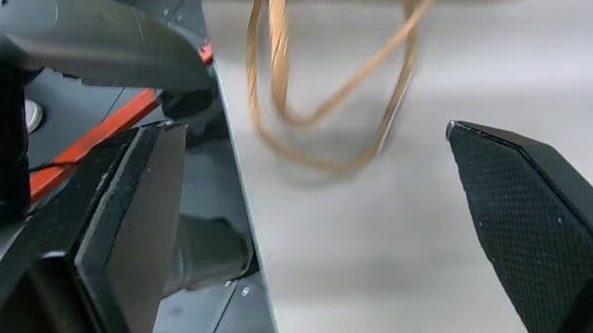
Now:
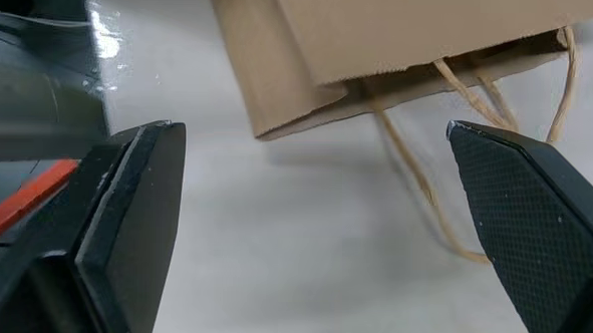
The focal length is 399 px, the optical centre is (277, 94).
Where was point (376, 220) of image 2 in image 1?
hidden
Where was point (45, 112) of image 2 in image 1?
[133, 42]
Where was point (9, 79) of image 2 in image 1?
[101, 9]
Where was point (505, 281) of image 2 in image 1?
on the gripper
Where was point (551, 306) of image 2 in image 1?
on the gripper
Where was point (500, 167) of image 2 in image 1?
on the gripper
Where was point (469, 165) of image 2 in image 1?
on the gripper
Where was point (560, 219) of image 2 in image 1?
on the gripper
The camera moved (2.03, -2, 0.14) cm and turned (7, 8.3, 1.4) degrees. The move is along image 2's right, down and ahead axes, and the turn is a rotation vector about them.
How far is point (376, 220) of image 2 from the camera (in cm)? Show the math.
Same point in image 1: hidden, so can't triangulate
Depth by eye: about 17.3 cm
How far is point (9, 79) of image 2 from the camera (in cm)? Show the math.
Same point in image 1: (101, 9)
Lens distortion: too large to triangulate
Depth by eye: about 37.2 cm
